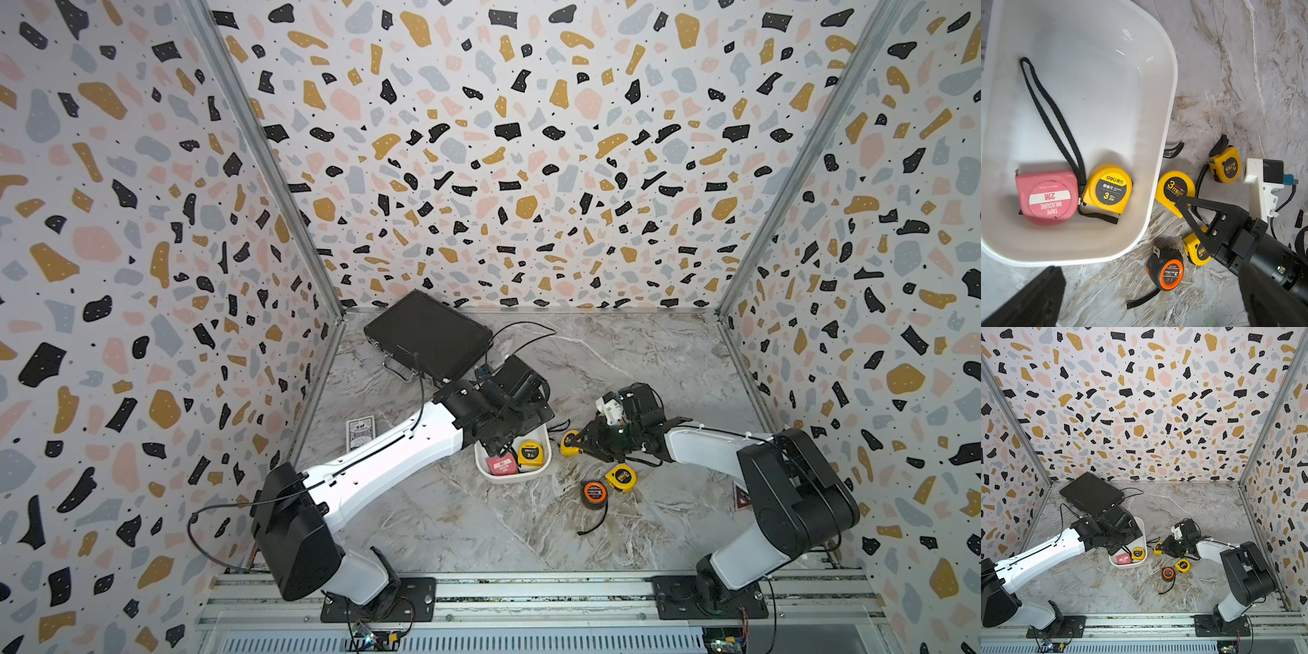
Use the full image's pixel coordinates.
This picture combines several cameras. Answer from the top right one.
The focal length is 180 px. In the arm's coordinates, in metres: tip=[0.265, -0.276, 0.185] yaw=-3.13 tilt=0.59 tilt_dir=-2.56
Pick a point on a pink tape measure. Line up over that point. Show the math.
Pink tape measure: at (1047, 195)
Spot straight below the gripper: (1092, 197)
Error right in the image ≈ -0.047 m
Error up in the image ≈ 0.007 m
Image right, in the arm's axes = (cos(yaw), sin(yaw)) = (cos(-3.13), sin(-3.13)) = (-1.000, -0.012)
Image up, in the arm's axes = (-sin(yaw), cos(yaw)) = (0.012, -1.000)
Move = error right · image right + error up · image up = -0.047 · (-1.000, -0.012) + 0.007 · (0.012, -1.000) = (0.047, -0.006) m
New position = tip + move = (0.265, -0.276) + (0.047, -0.006) = (0.312, -0.282) m
Distance to move = √(0.047² + (-0.006)²) = 0.047 m
Lined up before moving (within 0.02 m)? 0.047 ≥ 0.02, so no
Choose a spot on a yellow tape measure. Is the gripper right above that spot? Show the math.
Yellow tape measure: at (1107, 188)
Spot straight below the gripper: (1092, 197)
Error right in the image ≈ 0.018 m
Error up in the image ≈ 0.007 m
Image right, in the arm's axes = (cos(yaw), sin(yaw)) = (cos(-3.13), sin(-3.13)) = (-1.000, -0.012)
Image up, in the arm's axes = (-sin(yaw), cos(yaw)) = (0.012, -1.000)
Move = error right · image right + error up · image up = 0.018 · (-1.000, -0.012) + 0.007 · (0.012, -1.000) = (-0.018, -0.007) m
New position = tip + move = (0.265, -0.276) + (-0.018, -0.007) = (0.247, -0.283) m
Distance to move = √((-0.018)² + (-0.007)²) = 0.019 m
Lined up (within 0.02 m)? 0.019 < 0.02, so yes
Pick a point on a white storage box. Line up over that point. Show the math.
White storage box: at (1074, 255)
Spot straight below the gripper: (1092, 197)
Error right in the image ≈ -0.027 m
Error up in the image ≈ -0.052 m
Image right, in the arm's axes = (cos(yaw), sin(yaw)) = (cos(-3.13), sin(-3.13)) = (-1.000, -0.012)
Image up, in the arm's axes = (-sin(yaw), cos(yaw)) = (0.012, -1.000)
Move = error right · image right + error up · image up = -0.027 · (-1.000, -0.012) + (-0.052) · (0.012, -1.000) = (0.026, 0.052) m
New position = tip + move = (0.265, -0.276) + (0.026, 0.052) = (0.291, -0.224) m
Distance to move = √(0.026² + 0.052²) = 0.058 m
Lined up before moving (within 0.02 m)? 0.058 ≥ 0.02, so no
